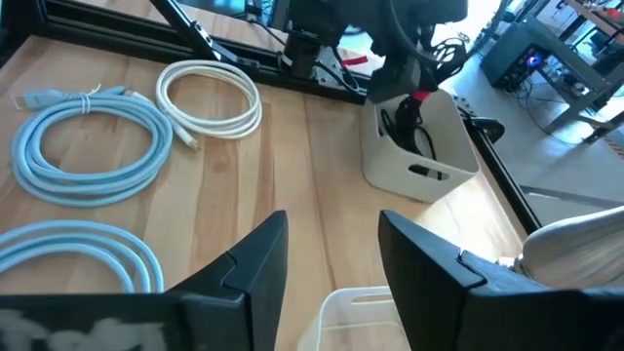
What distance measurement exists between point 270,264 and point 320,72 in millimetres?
501

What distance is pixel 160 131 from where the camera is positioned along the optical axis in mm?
361

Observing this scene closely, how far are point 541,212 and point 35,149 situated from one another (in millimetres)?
2468

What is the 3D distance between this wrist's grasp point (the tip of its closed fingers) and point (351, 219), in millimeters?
295

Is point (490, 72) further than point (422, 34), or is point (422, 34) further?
point (490, 72)

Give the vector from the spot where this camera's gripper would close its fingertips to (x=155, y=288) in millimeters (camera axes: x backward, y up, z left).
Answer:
(-157, -77, 140)

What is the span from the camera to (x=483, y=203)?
511 mm

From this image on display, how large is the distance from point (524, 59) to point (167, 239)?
11.427 ft

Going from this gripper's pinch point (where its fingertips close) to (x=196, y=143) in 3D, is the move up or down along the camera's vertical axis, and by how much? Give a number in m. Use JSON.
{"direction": "up", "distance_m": 0.055}

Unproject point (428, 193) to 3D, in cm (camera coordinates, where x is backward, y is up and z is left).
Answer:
(-45.5, -2.8, -17.0)

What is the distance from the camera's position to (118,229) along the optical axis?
0.278 m

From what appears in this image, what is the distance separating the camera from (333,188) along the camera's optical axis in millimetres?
421

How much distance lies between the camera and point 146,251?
0.912ft

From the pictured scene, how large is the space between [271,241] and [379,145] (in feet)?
1.163

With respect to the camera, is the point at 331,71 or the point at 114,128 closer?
the point at 114,128

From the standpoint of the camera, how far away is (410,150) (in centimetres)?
50.0

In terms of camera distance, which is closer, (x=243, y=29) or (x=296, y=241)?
(x=296, y=241)

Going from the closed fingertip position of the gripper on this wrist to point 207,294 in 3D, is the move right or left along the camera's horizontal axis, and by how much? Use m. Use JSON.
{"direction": "left", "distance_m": 0.029}

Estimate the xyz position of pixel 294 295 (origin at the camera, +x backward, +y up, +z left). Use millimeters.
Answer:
(-315, -120, 14)

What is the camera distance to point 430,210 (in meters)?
0.459

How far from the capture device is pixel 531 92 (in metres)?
3.116

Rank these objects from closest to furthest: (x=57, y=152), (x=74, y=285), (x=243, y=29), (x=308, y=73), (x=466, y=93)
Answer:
(x=74, y=285) < (x=57, y=152) < (x=308, y=73) < (x=243, y=29) < (x=466, y=93)

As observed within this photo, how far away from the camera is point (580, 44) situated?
284.1 centimetres

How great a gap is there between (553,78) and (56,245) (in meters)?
3.778

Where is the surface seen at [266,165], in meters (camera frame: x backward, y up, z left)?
(-0.406, 0.011, 0.054)

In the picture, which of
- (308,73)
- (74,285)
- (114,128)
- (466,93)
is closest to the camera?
(74,285)

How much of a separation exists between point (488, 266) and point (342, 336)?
27.3 cm
